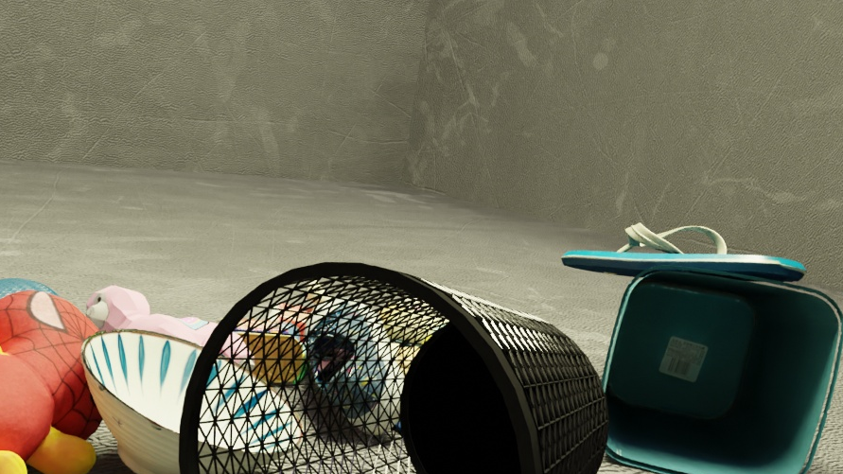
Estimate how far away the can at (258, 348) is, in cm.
92.3
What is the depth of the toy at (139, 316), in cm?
83.3
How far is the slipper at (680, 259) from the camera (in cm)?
94.0
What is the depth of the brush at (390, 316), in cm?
100.0
